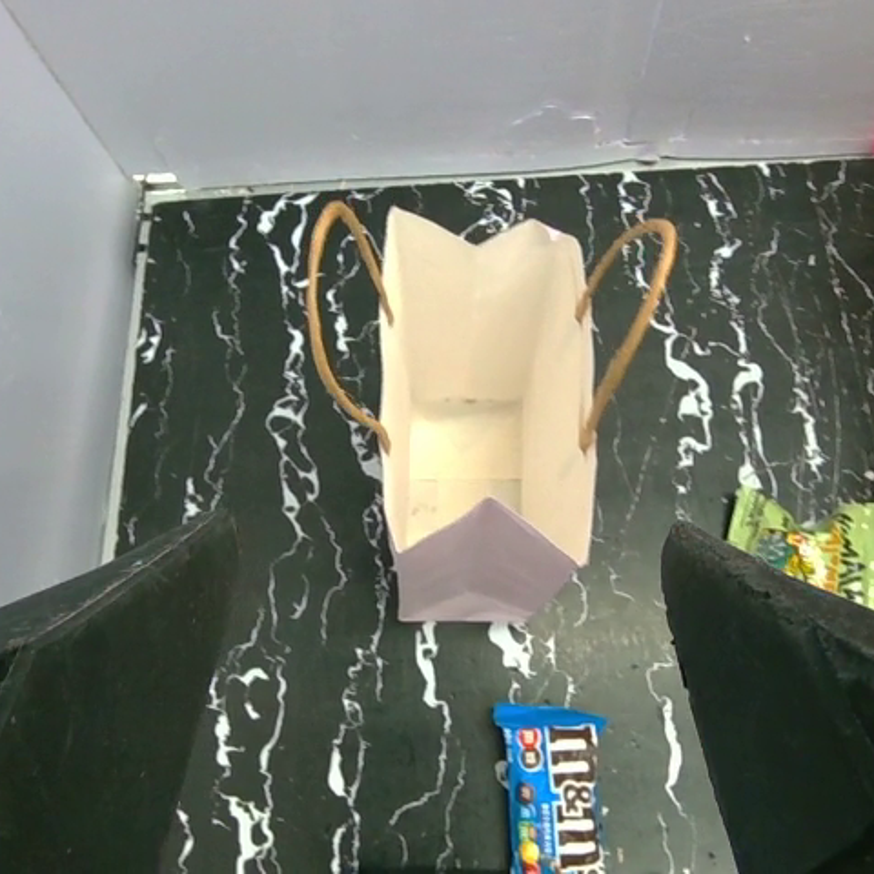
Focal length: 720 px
Measured at the fingertips, my distance to the paper bag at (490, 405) is 13 inches.
The approach depth from the fingertips to the blue packet is about 2 inches.
The sideways correction needed to align the end effector with the blue packet is 2 inches to the right.
